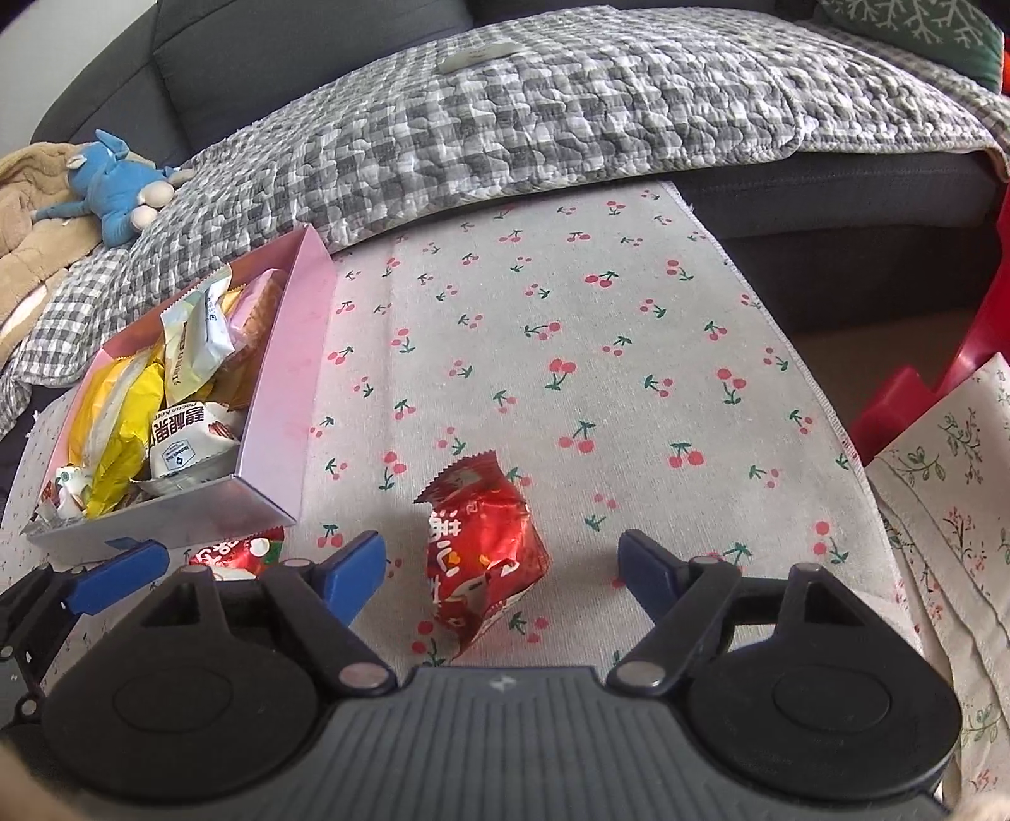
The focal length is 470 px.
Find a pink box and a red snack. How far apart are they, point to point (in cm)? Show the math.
Pink box: at (261, 497), depth: about 17.9 cm
Red snack: at (485, 548), depth: about 14.1 cm
Difference in the image plane: about 9.7 cm
Depth difference = 17.9 - 14.1 = 3.8 cm
Total distance = sqrt(difference in the image plane^2 + depth difference^2) = sqrt(9.7^2 + 3.8^2) = 10.4 cm
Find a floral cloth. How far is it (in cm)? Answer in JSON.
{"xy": [580, 335], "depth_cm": 22.4}
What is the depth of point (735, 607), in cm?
7.9
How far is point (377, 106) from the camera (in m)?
0.319
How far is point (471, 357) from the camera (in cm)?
23.4
